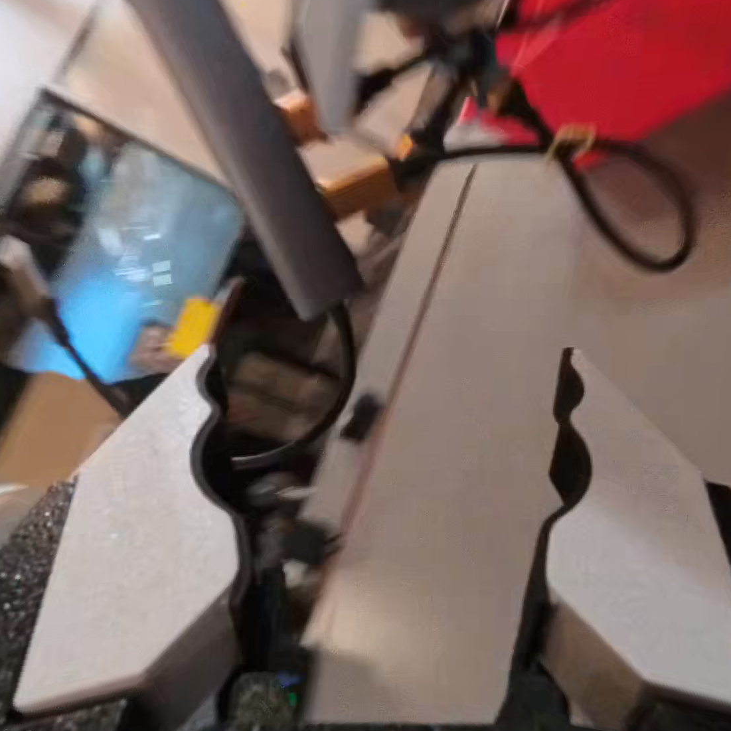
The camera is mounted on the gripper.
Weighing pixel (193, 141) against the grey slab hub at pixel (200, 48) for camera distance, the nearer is the grey slab hub at pixel (200, 48).
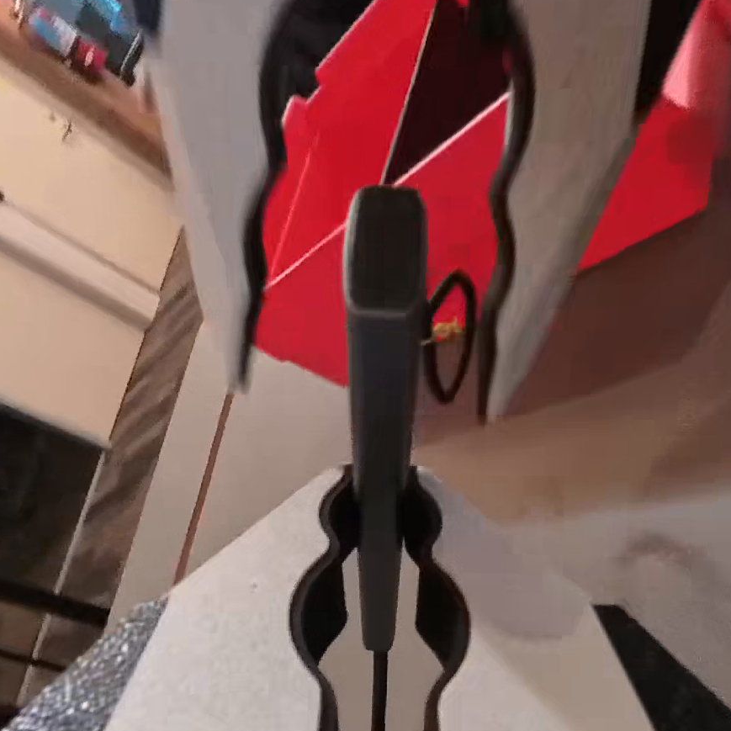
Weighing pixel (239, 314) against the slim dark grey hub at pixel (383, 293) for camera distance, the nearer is the slim dark grey hub at pixel (383, 293).
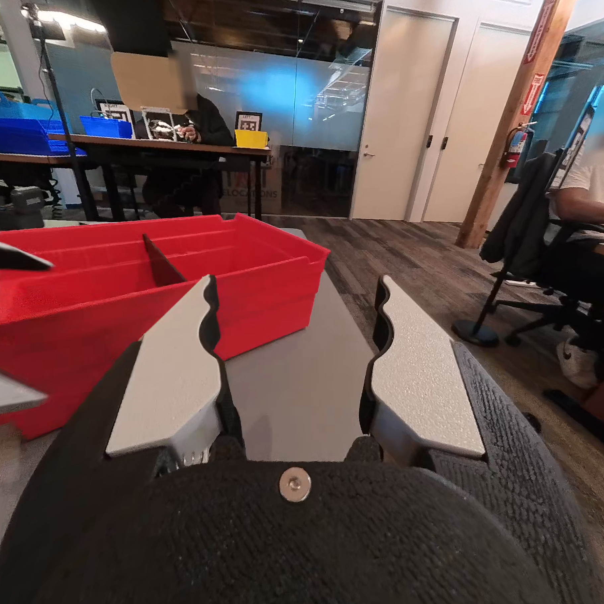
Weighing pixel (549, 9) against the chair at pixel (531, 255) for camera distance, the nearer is the chair at pixel (531, 255).
